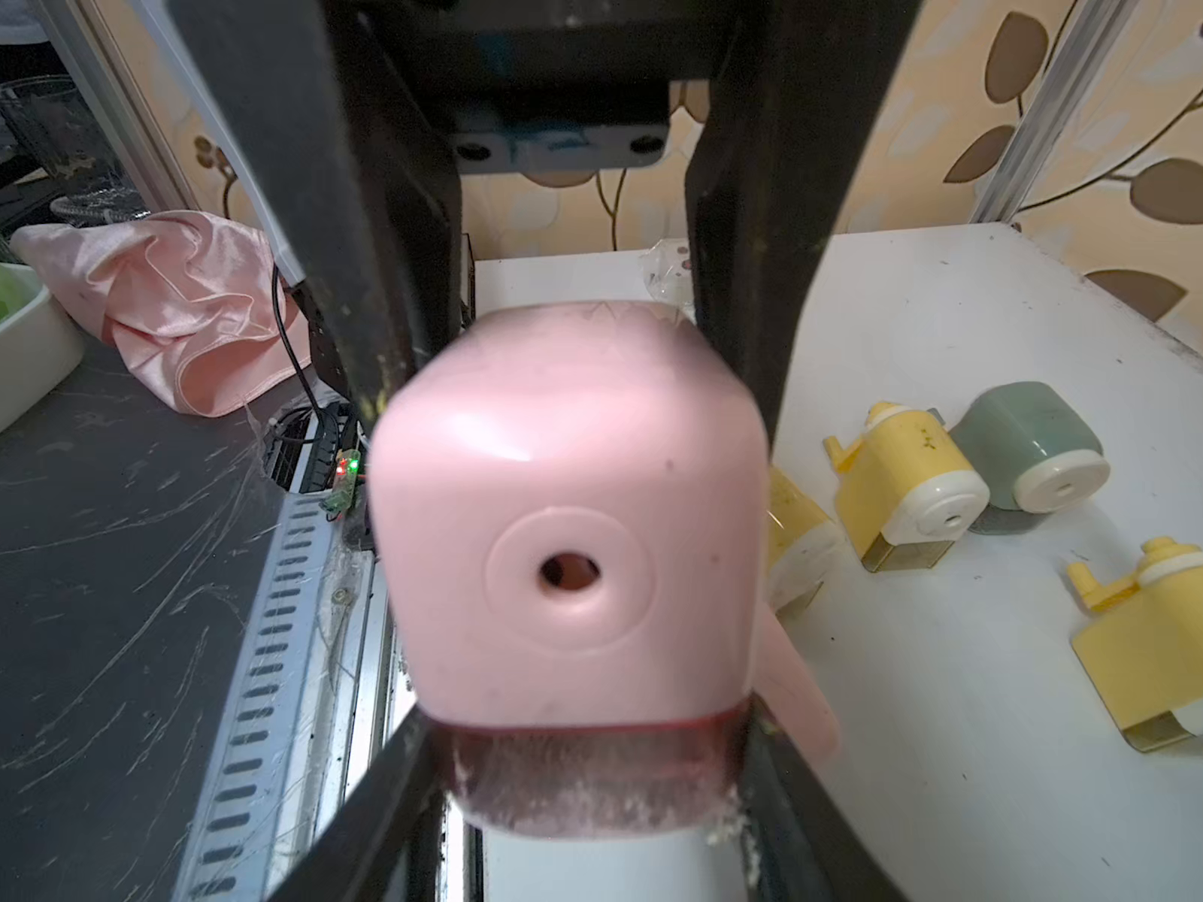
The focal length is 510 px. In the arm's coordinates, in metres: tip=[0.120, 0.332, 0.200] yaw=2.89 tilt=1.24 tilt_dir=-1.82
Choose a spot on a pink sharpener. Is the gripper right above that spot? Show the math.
Pink sharpener: pixel (566, 507)
Spot straight below the gripper: (585, 875)
Offset right in the picture ≈ -0.004 m
Offset up in the picture ≈ 0.007 m
Picture right, in the arm's axes = (cos(yaw), sin(yaw)) = (cos(2.89), sin(2.89)) = (-0.969, 0.249)
Picture up, in the arm's axes = (-sin(yaw), cos(yaw)) = (-0.249, -0.969)
Move = offset right × picture right + offset up × picture up = -0.004 × (-0.969, 0.249) + 0.007 × (-0.249, -0.969) = (0.002, -0.008) m
New position = tip + move = (0.120, 0.332) + (0.002, -0.008) = (0.122, 0.324) m
Distance to move = √(0.002² + (-0.008)²) = 0.008 m
Lined up (within 0.02 m)? 0.008 < 0.02, so yes
